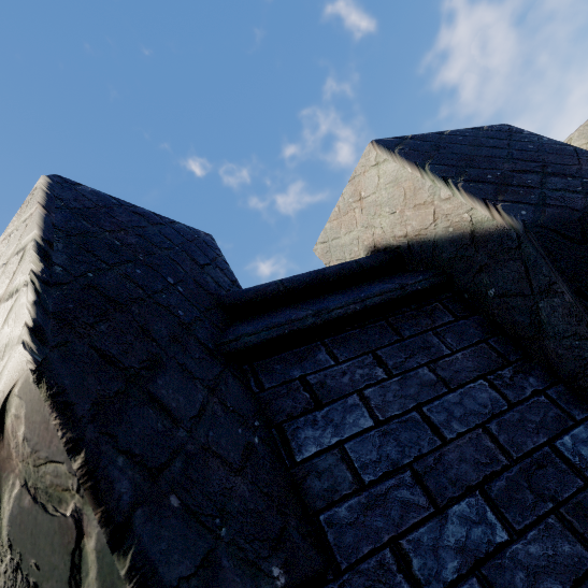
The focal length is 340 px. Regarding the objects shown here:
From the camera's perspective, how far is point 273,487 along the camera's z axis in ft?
3.51

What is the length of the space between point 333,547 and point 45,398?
2.96 ft

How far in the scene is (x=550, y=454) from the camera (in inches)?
51.8

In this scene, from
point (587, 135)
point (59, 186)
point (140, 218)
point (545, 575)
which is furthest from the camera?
point (587, 135)

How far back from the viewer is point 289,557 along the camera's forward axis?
92 cm

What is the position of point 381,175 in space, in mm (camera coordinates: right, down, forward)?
(558, -767, 2225)

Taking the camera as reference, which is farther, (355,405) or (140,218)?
(140,218)

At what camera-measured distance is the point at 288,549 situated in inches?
36.7

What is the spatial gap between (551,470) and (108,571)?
1416mm

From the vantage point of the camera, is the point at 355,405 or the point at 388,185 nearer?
the point at 355,405

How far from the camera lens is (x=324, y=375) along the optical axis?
58.8 inches

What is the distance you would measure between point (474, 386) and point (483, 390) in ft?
0.11

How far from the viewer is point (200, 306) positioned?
162 centimetres

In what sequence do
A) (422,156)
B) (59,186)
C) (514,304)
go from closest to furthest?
(59,186) < (514,304) < (422,156)

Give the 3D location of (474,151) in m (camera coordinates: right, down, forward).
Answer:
(1.14, -0.91, 2.20)

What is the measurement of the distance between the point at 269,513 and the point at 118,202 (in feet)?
5.50

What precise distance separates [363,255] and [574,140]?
8.63 feet

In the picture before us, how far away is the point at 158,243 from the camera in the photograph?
1823 millimetres

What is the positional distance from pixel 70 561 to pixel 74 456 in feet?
0.65

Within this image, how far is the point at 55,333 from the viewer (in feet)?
2.89

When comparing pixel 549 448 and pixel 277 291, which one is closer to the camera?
pixel 549 448

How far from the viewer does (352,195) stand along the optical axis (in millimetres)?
2559

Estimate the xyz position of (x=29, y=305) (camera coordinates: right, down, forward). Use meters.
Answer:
(-0.74, 0.03, 0.93)
